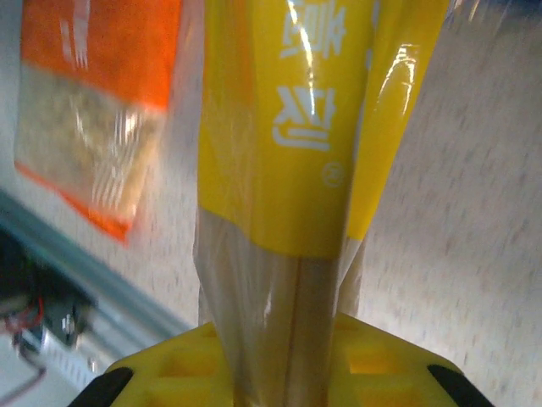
Pick the nearer of the point at (479,47) and the point at (119,17).
the point at (479,47)
How far is it from the point at (529,81) over to the point at (119,17)?
28.9 cm
depth of the point at (299,244)
6.3 cm
Depth of the point at (131,203) from the viewer?
30.6 cm
Give me the depth of the point at (138,374).
6.0 cm
Work out whether the point at (52,14) or the point at (529,81) is the more distant one.
the point at (52,14)
What is the distance between the point at (131,203) and the point at (138,374), measured point to point?
27.0 cm
